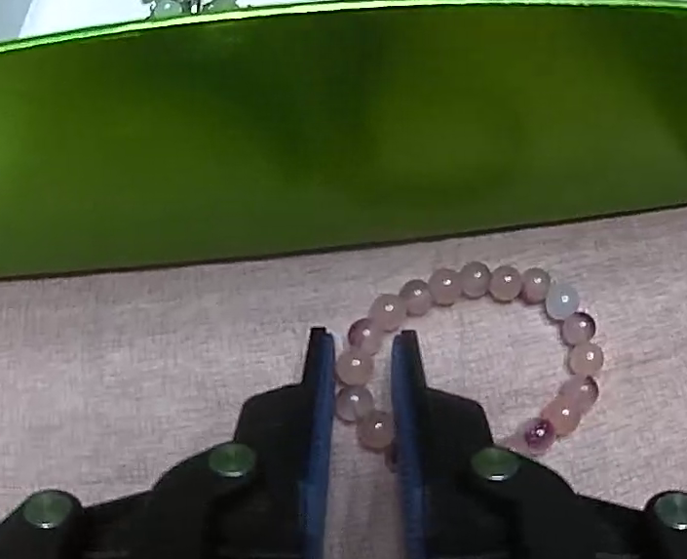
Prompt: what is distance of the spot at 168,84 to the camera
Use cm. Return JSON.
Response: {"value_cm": 8.7}

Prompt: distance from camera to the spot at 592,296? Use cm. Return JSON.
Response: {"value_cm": 14.1}

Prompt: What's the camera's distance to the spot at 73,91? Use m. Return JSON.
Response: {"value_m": 0.085}

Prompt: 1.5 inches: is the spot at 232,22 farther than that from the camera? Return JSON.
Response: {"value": true}

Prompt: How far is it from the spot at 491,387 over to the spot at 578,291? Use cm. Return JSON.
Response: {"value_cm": 3.5}

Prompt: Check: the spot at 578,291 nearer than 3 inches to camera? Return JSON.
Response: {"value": false}

